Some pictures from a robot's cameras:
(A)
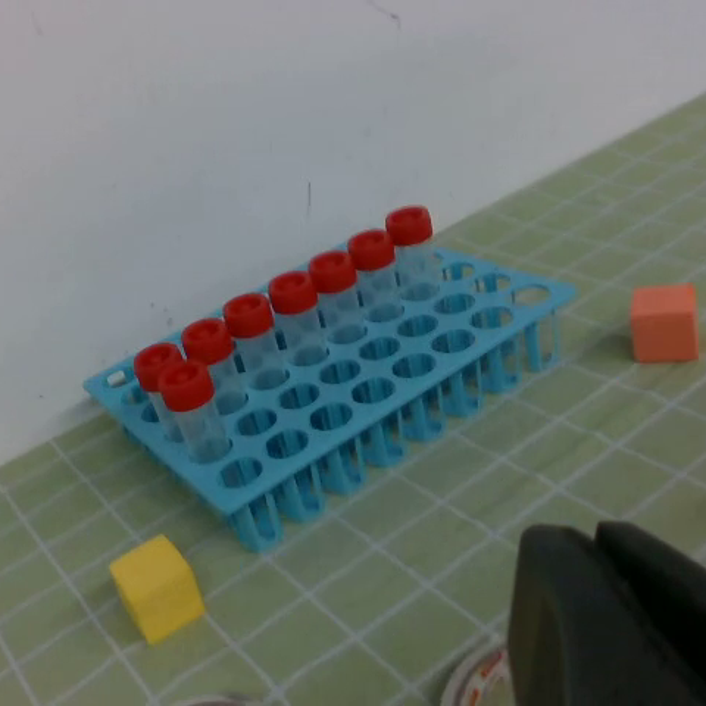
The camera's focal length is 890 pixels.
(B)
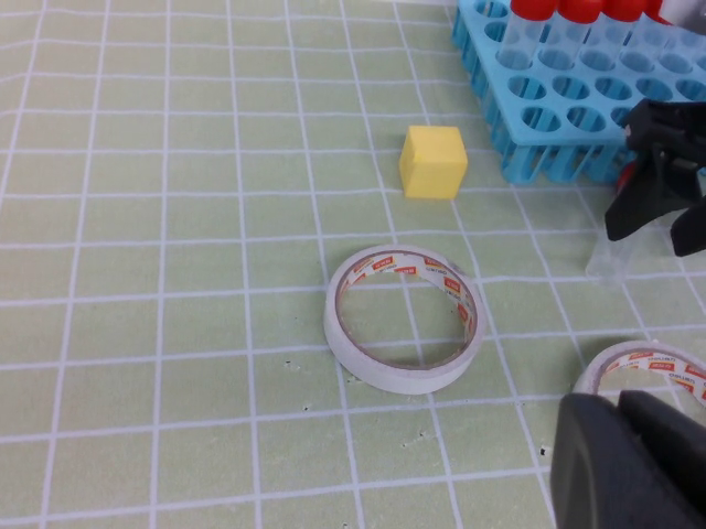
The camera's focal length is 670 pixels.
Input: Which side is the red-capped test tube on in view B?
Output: Right
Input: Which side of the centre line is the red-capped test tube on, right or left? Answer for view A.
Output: Left
